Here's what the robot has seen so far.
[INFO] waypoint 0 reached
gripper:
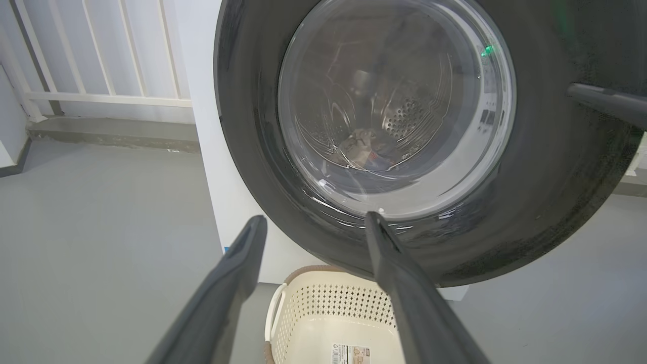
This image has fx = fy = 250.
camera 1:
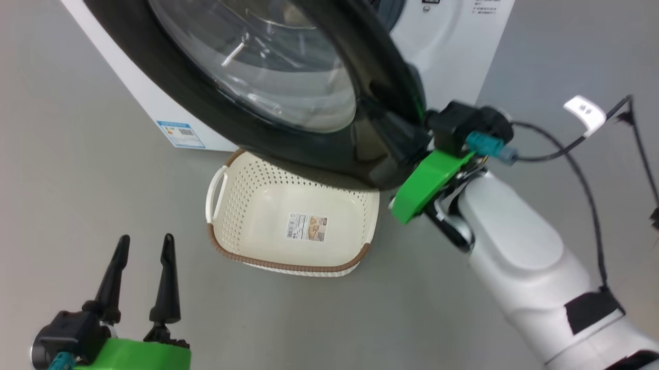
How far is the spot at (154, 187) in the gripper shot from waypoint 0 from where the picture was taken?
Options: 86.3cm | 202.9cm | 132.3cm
86.3cm
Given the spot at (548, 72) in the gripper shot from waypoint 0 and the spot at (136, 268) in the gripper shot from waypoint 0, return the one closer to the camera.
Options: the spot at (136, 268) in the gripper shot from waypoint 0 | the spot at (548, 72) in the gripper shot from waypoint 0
the spot at (548, 72) in the gripper shot from waypoint 0
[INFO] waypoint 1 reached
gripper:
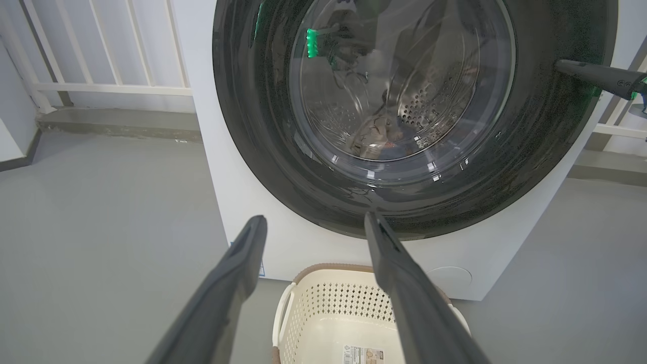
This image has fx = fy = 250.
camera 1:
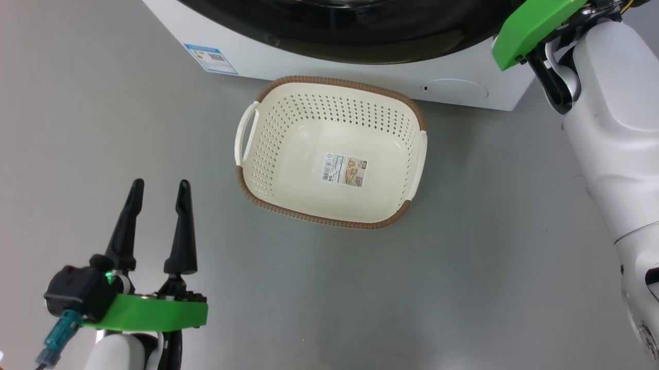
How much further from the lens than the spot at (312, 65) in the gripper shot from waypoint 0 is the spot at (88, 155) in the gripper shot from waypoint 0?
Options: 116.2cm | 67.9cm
67.9cm
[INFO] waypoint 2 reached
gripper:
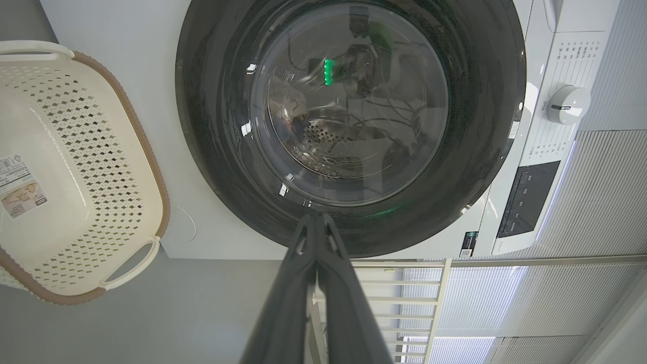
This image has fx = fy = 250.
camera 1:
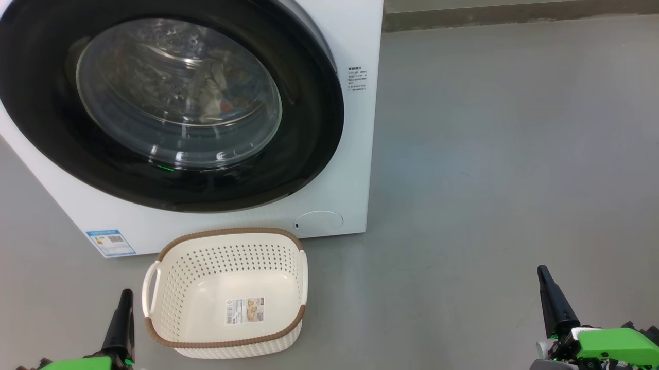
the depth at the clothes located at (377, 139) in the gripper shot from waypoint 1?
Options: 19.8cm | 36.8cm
36.8cm
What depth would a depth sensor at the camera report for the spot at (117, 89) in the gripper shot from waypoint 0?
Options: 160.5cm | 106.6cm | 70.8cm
106.6cm
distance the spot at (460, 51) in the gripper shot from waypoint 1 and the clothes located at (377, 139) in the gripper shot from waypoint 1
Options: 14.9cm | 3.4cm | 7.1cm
14.9cm
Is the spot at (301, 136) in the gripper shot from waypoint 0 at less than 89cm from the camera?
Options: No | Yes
Yes
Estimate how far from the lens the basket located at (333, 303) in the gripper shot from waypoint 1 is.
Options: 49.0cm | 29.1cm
49.0cm
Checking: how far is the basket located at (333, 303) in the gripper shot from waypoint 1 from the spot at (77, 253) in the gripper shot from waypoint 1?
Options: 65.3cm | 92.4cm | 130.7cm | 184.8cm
65.3cm
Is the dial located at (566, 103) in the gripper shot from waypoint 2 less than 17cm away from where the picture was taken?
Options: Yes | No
No
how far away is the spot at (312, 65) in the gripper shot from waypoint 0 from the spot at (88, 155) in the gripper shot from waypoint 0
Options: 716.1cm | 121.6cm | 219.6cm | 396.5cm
121.6cm
